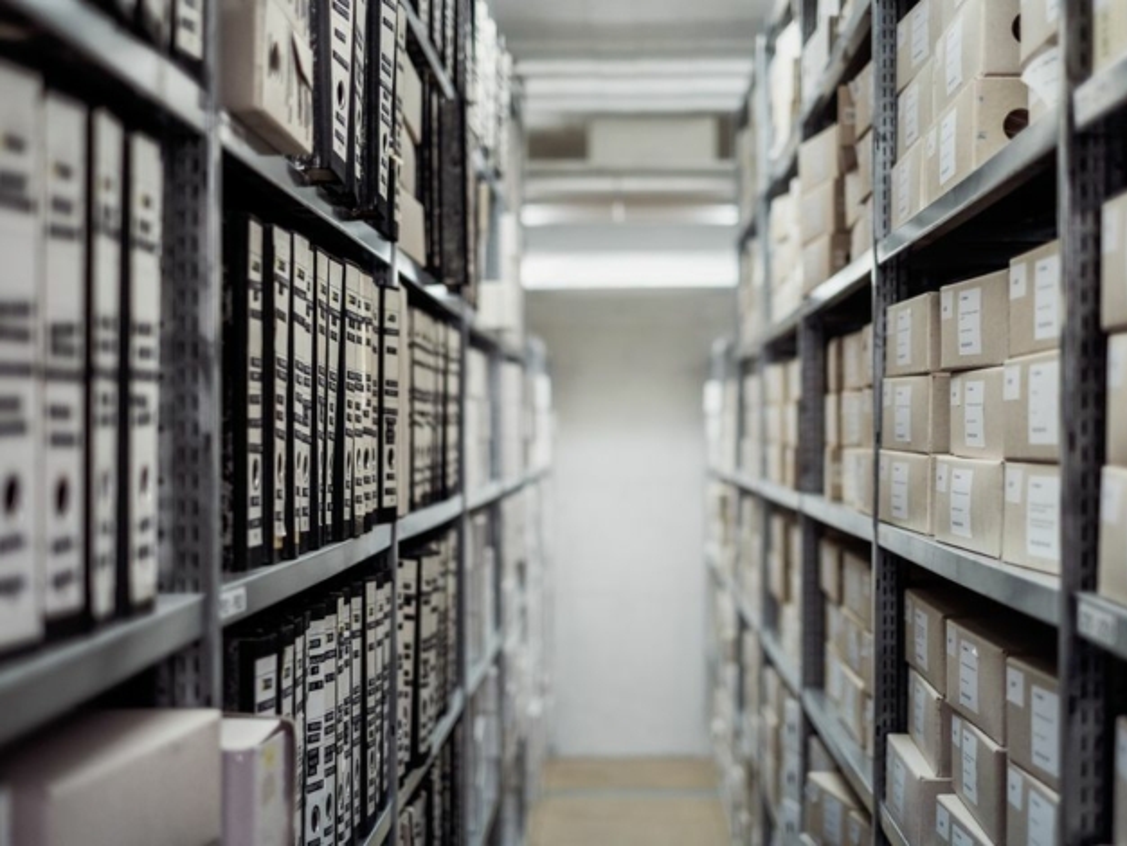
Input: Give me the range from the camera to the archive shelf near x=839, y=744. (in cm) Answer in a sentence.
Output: The camera sees the archive shelf near x=839, y=744 at a depth of 281 centimetres.
